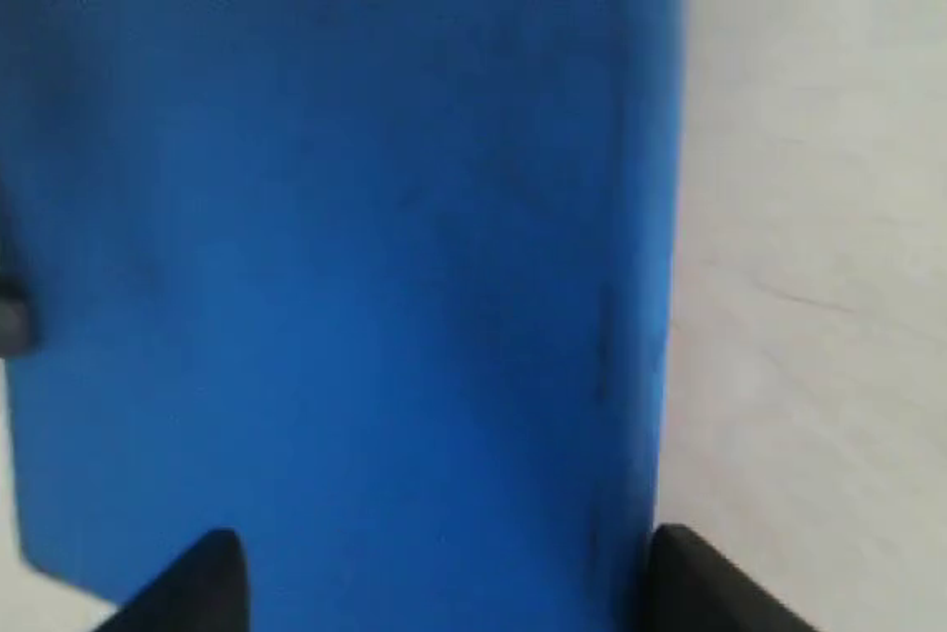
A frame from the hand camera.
Along the hand's up/down axis, how far is the blue cover @ <341, 248> from the gripper's pointing line? (in cm) -> Target offset 4.4 centimetres up.
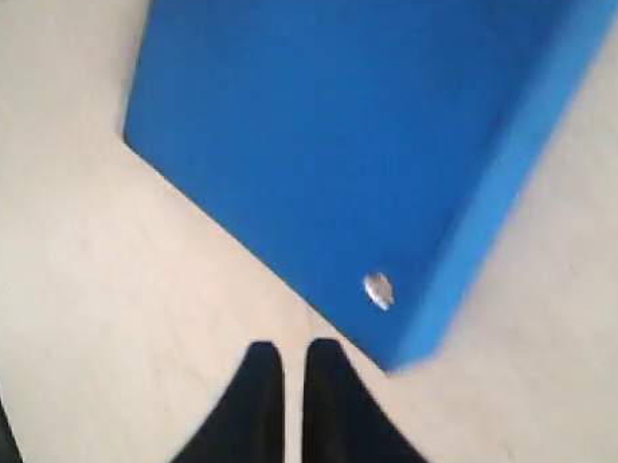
Along the hand's up/down axis, how far is the blue cover @ <356, 82> from the gripper's pointing line? (in cm) -> Target offset 4.4 centimetres up.
